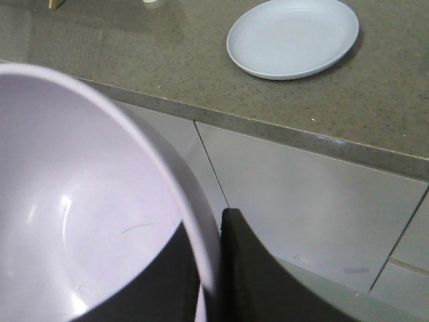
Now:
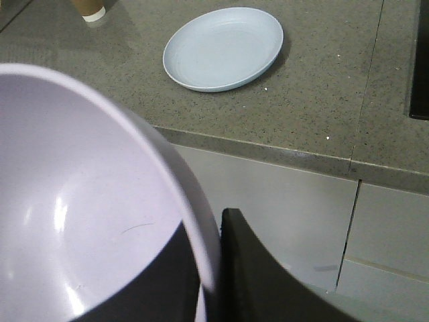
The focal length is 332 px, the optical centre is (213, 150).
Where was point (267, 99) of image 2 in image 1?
[336, 91]
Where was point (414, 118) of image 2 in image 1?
out of view
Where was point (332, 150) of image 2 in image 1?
[410, 148]
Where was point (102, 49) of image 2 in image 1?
[161, 31]
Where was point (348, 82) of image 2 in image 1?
[427, 80]
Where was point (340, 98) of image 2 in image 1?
[419, 95]
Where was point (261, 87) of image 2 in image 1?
[331, 78]
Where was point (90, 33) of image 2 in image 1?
[148, 13]
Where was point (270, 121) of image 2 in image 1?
[340, 114]
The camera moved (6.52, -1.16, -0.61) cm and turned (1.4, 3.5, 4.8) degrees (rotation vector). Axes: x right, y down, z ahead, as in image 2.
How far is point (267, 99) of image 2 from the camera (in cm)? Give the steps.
Match in image 1: (336, 91)
Lens distortion: small
Without the rotation = (336, 91) rotated by (-1.4, -3.5, -4.8) degrees = (308, 91)
Parallax in x = 308 - 267 = 41 px
Pixels from centre = 308 - 213 = 95 px
Depth = (focal length * move right - pixels from centre * move ahead) / parallax = (332 * 6.52 - 95 * (-0.61)) / 41 = (2164.64 - (-57.95)) / 41 = 2222.59 / 41 = 54.2 cm
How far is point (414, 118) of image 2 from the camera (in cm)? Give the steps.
Match in image 1: out of view, so can't triangulate
Depth by eye: about 45.7 cm
